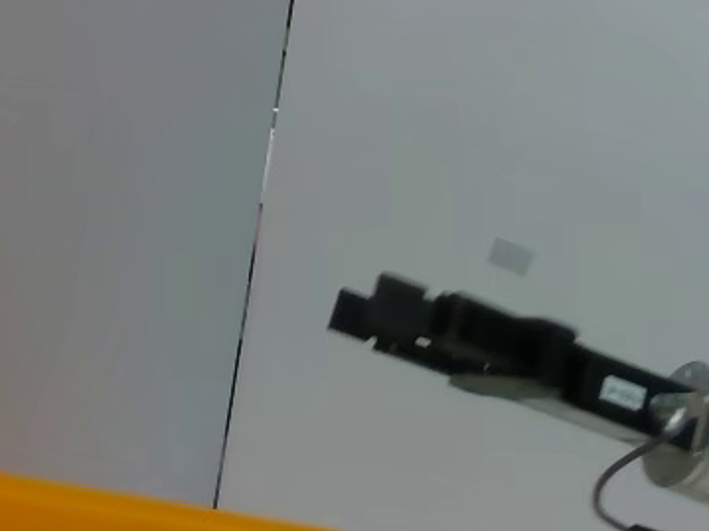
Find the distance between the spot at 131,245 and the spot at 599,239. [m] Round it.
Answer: About 0.33 m, straight-line.
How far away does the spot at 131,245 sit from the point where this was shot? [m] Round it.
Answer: That's 0.77 m.
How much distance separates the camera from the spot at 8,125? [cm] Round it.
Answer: Approximately 64 cm.
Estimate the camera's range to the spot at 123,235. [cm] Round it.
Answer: Roughly 76 cm.
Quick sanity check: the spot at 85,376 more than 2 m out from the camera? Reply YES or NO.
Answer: NO
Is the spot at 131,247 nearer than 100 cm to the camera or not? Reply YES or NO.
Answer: YES
